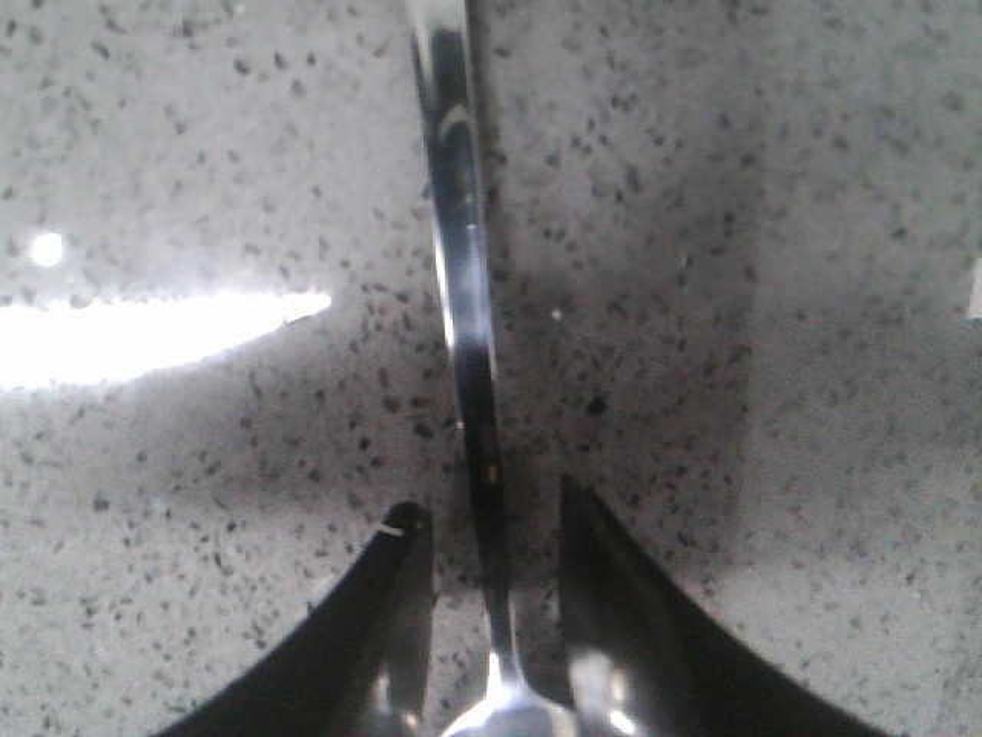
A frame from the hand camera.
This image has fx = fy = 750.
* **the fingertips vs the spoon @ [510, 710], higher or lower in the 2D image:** higher
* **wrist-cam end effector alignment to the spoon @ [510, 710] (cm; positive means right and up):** [+0.1, -4.1]
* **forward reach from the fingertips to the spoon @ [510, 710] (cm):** 1.0
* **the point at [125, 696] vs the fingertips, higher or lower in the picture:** lower
